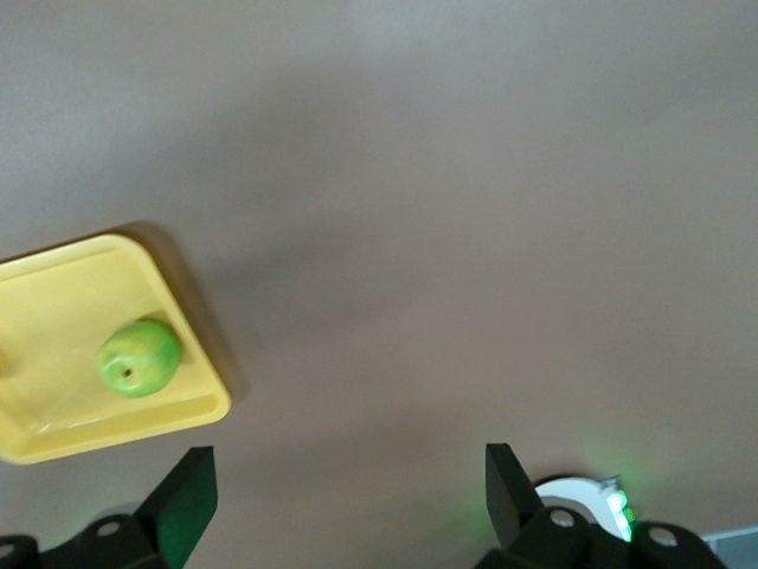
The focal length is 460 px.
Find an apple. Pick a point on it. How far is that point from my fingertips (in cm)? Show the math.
Where the fingertips would meet: at (351, 453), depth ≈ 16.4 cm
Apple: at (140, 358), depth ≈ 48.9 cm
Forward = object depth - fingertip depth = 48.9 - 16.4 = 32.5 cm
Right of the fingertips ≈ -24.8 cm
Down from the fingertips ≈ 1.8 cm
Straight-line distance = √(forward² + right² + down²) = √(32.5² + (-24.8)² + 1.8²) = 40.9 cm
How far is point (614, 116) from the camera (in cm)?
44.0
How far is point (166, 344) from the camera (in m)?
0.513
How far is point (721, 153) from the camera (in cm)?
45.9
